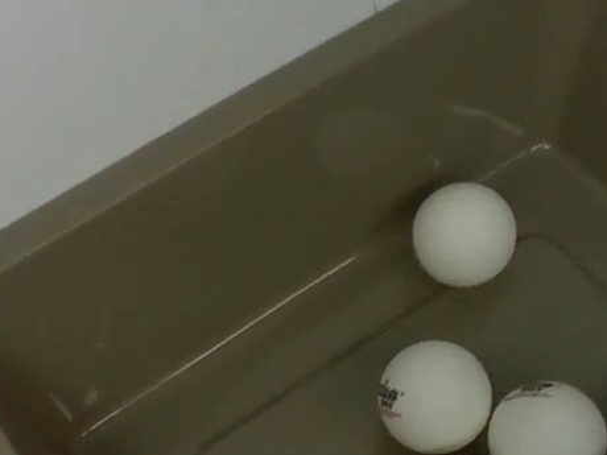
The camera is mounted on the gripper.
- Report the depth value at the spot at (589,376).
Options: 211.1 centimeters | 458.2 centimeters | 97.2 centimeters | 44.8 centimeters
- 44.8 centimeters
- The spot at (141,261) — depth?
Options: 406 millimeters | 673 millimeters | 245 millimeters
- 406 millimeters
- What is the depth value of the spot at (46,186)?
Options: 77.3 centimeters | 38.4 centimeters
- 38.4 centimeters
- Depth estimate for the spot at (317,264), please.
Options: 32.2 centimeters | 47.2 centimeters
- 47.2 centimeters
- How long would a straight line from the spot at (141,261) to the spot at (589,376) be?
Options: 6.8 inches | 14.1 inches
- 6.8 inches
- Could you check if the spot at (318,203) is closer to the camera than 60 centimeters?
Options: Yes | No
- Yes
